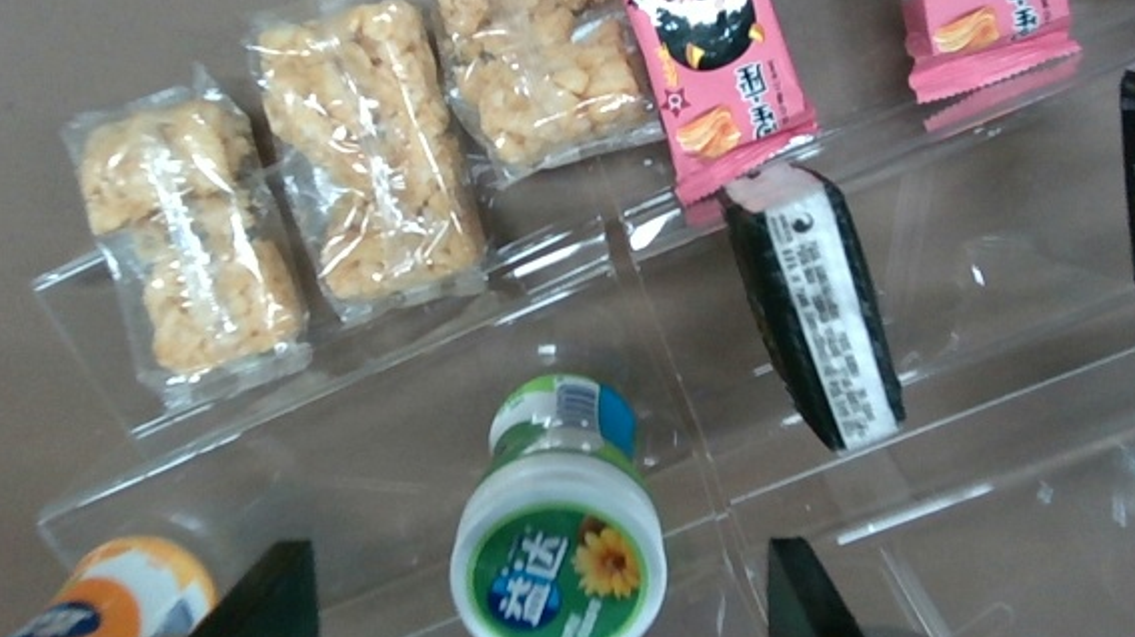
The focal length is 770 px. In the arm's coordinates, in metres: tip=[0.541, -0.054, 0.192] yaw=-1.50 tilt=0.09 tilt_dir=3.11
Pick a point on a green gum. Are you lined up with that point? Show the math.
Green gum: pixel (559, 545)
Where the gripper would land: (561, 451)
Gap right in the image ≈ 0.000 m
Gap up in the image ≈ -0.020 m
Image right, in the arm's axes = (cos(yaw), sin(yaw)) = (cos(-1.50), sin(-1.50)) = (0.071, -0.997)
Image up, in the arm's axes = (-sin(yaw), cos(yaw)) = (0.997, 0.071)
Move = gap right × image right + gap up × image up = 0.000 × (0.071, -0.997) + (-0.020) × (0.997, 0.071) = (-0.020, -0.001) m
Goal = tip + move = (0.541, -0.054) + (-0.020, -0.001) = (0.521, -0.055) m
Distance to move = √((-0.020)² + (-0.001)²) = 0.02002 m
Lined up (within 0.02 m)? 0.02002 ≥ 0.02, so no
